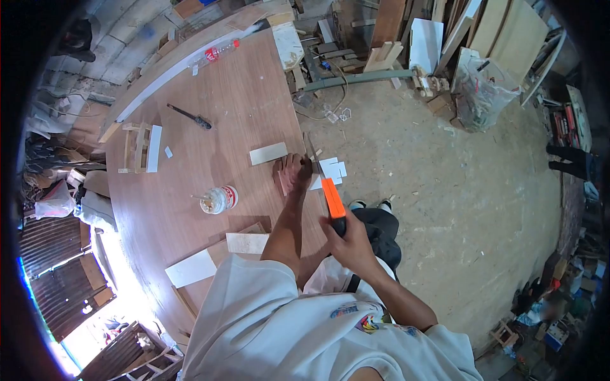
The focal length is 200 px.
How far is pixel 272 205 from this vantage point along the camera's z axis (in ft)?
2.04

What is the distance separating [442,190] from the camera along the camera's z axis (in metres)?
1.36

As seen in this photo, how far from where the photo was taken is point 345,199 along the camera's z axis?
1381 mm

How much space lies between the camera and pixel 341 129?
1.31 m

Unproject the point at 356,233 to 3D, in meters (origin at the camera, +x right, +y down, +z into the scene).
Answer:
(0.064, 0.058, 0.303)

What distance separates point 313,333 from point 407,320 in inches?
9.06

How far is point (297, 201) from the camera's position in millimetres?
515

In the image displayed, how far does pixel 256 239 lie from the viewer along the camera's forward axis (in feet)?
1.91

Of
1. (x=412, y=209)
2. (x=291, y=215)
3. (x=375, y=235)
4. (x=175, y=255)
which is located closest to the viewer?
(x=291, y=215)

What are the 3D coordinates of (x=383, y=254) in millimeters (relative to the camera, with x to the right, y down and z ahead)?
(189, 161, 509)

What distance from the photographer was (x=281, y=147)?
1.918 feet

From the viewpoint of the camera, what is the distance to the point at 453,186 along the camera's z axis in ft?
4.39

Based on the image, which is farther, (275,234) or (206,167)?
(206,167)

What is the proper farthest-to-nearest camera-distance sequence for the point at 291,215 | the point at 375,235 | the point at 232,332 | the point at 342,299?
the point at 375,235
the point at 291,215
the point at 342,299
the point at 232,332

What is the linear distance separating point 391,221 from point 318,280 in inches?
18.66

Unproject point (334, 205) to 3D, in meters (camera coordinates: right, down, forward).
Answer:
(0.030, 0.014, 0.318)

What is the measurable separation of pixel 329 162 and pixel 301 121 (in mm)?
851

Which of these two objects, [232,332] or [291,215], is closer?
[232,332]

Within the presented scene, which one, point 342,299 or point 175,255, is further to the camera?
point 175,255

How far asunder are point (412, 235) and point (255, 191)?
1258 millimetres

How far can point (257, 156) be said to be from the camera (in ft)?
1.93

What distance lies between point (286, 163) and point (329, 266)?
313mm

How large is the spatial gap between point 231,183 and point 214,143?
159mm
